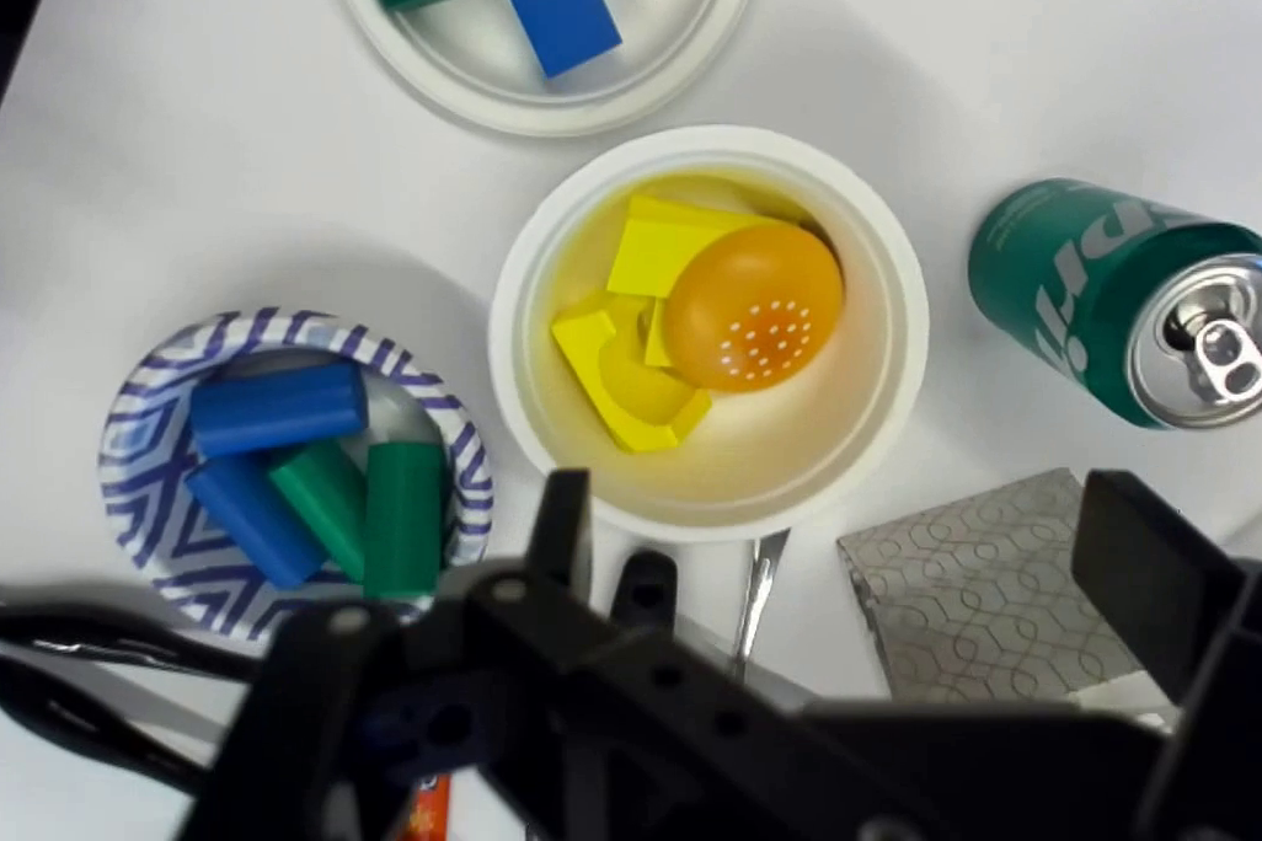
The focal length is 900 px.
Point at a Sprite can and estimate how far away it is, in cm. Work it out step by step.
Position in the image: (1110, 288)
Endpoints: (1108, 408), (1165, 207)
Span in pixels = √((1165 - 1108)² + (408 - 207)²) = 209 px
True span ≈ 6.2 cm
Distance from the camera = focal length × true span / span in pixels = 900 × 6.2 / 209 = 26.7 cm
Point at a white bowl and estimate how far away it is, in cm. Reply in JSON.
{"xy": [709, 514], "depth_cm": 33.7}
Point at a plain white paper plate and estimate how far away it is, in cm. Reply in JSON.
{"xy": [540, 113], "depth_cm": 32.5}
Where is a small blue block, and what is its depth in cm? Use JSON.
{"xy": [563, 16], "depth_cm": 27.3}
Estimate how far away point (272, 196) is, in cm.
34.5
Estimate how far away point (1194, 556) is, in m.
0.127
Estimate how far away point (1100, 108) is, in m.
0.345
